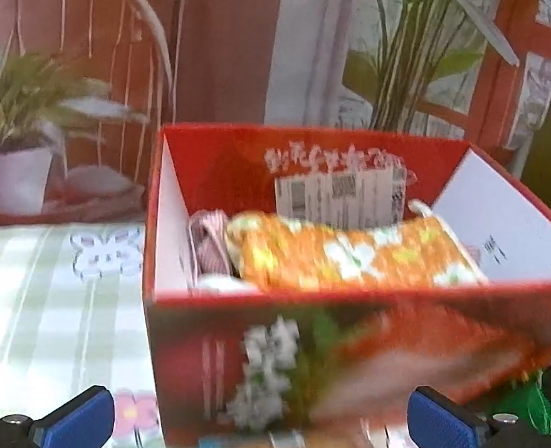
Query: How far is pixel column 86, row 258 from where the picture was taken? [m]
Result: around 0.427 meters
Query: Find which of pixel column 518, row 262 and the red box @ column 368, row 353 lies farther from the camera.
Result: pixel column 518, row 262
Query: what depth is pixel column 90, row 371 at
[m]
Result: around 0.311 meters
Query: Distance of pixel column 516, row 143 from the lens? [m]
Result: around 0.599 meters
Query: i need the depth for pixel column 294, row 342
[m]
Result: around 0.228 meters
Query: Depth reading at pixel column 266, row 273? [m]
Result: around 0.313 meters
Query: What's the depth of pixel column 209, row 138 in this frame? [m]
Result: around 0.395 meters
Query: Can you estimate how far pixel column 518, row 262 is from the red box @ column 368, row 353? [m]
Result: around 0.186 meters
